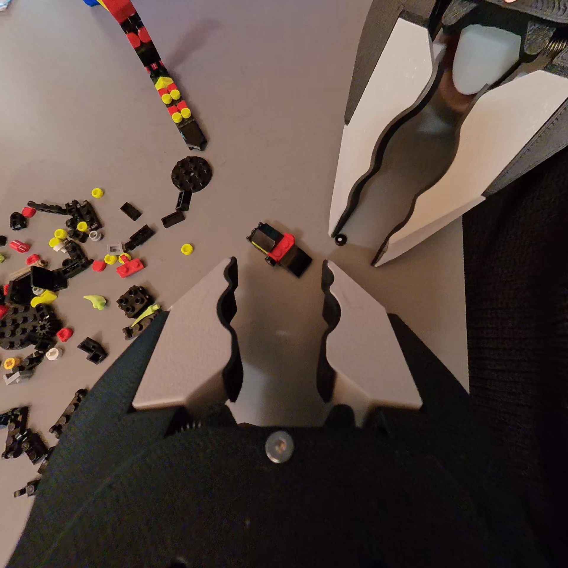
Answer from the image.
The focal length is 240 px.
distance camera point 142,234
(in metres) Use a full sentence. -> The depth of point 142,234 is 0.178 m.
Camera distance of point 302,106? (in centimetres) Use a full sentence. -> Point 302,106 has a depth from the camera of 20.0 cm.
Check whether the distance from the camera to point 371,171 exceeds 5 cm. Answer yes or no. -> Yes.
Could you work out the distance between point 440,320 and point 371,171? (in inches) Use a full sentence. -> The estimated distance from point 371,171 to point 440,320 is 3.9 in.
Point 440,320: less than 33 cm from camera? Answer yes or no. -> Yes.
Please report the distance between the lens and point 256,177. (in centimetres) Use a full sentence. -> In camera coordinates, point 256,177 has a depth of 18.6 cm.
